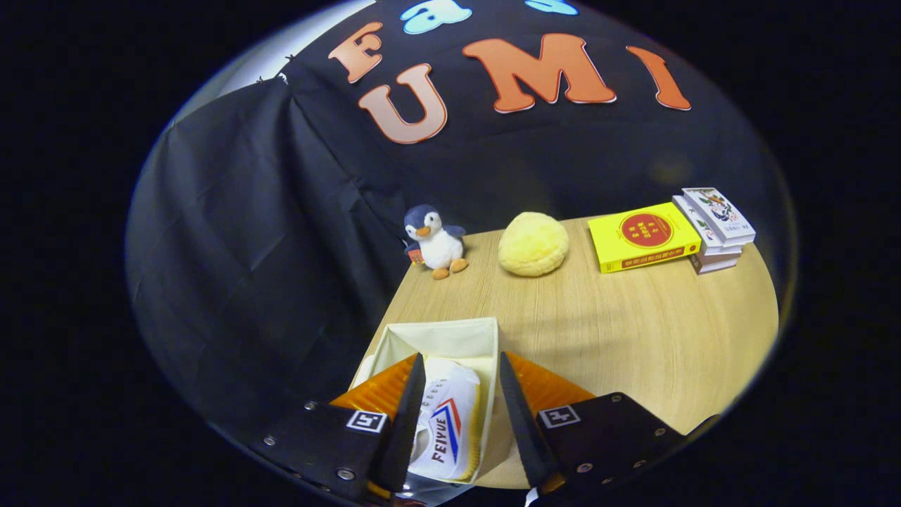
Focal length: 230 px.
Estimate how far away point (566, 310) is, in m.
0.43
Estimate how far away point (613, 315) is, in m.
0.37
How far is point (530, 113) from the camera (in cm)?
49.4
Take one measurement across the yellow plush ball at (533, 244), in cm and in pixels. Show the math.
Actual span ≈ 16.1 cm
Endpoints: (498, 244), (569, 244)
Span in the image = 569 - 498 = 71 px
